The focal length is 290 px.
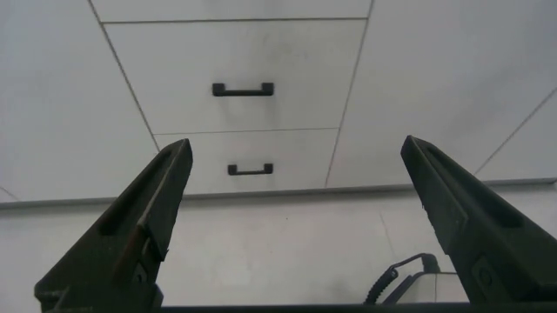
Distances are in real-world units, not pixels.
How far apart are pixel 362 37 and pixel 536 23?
0.843 ft

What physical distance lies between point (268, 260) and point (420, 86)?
503 mm

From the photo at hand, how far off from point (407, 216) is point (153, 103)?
694 millimetres

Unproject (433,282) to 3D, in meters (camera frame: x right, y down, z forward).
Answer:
(0.251, 0.195, 0.457)

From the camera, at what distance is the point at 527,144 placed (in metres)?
0.649

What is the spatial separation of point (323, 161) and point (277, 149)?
0.113 metres

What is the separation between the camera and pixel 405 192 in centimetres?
83.6

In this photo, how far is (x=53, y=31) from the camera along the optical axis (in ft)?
1.183

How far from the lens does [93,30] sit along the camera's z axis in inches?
14.31

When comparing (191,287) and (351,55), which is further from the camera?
(191,287)

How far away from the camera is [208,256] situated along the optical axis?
27.39 inches

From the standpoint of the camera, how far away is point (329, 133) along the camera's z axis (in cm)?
55.6

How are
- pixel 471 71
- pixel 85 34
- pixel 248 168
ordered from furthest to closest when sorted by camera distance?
pixel 248 168, pixel 471 71, pixel 85 34

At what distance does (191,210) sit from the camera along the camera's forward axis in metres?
0.769

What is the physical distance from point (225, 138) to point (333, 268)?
410mm

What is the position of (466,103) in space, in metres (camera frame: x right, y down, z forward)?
(0.349, -0.107, 0.526)

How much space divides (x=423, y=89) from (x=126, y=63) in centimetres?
47.4

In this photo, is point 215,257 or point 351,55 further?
point 215,257

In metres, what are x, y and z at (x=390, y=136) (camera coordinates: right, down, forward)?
(0.228, -0.049, 0.579)

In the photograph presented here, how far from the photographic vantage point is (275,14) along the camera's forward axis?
367 mm

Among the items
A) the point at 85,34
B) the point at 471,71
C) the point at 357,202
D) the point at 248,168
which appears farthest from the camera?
the point at 357,202

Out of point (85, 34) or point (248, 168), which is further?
point (248, 168)

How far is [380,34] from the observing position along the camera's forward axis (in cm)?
40.0
